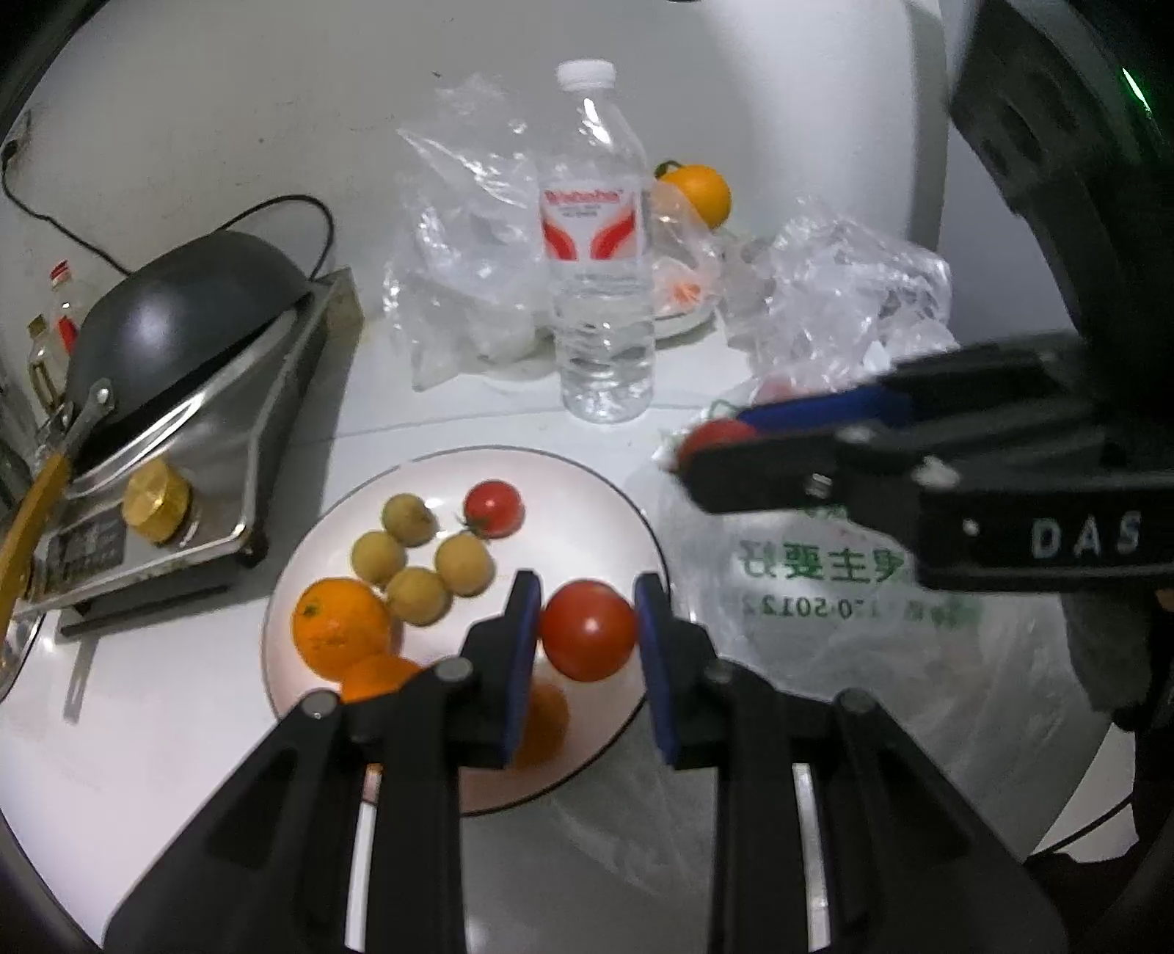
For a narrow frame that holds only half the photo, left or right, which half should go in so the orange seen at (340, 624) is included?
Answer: left
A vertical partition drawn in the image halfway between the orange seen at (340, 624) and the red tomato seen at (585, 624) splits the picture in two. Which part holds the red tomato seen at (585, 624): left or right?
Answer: right
